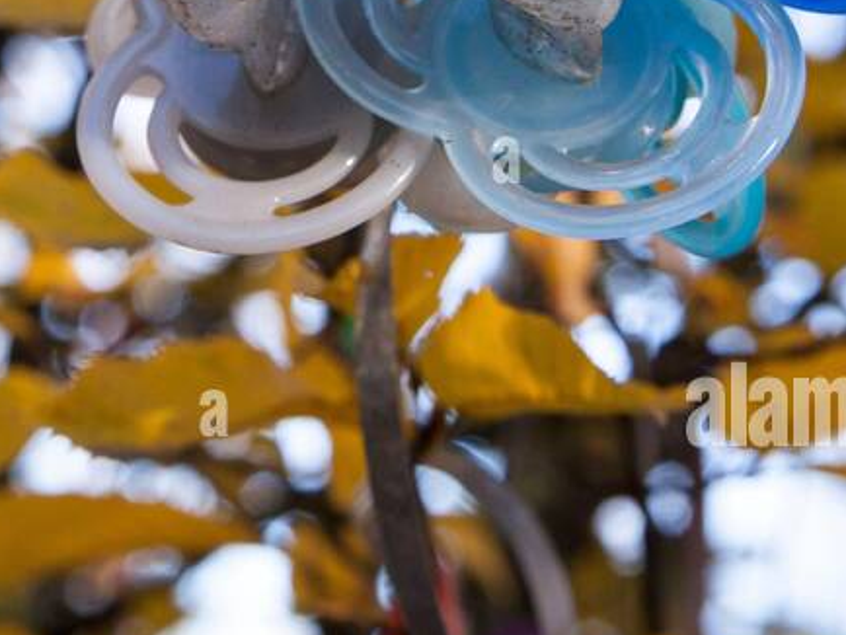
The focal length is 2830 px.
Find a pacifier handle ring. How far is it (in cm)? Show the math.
Pixel: (698, 184)
Edges: (537, 230), (802, 55)
Size in pixels = sqrt((802 - 537)^2 + (230 - 55)^2) = 318 px
True size: about 3.0 cm
Distance from the camera = focal length * true size / size in pixels = 2830 * 3.0 / 318 = 26.7 cm
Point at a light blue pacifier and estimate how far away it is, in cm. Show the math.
Pixel: (560, 113)
Edges: (301, 22), (776, 149)
Size in pixels = sqrt((776 - 301)^2 + (149 - 22)^2) = 492 px
True size: about 4.7 cm
Distance from the camera = focal length * true size / size in pixels = 2830 * 4.7 / 492 = 27.0 cm
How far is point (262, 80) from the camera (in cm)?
27.5
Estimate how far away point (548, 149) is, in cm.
26.8
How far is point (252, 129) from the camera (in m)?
0.280
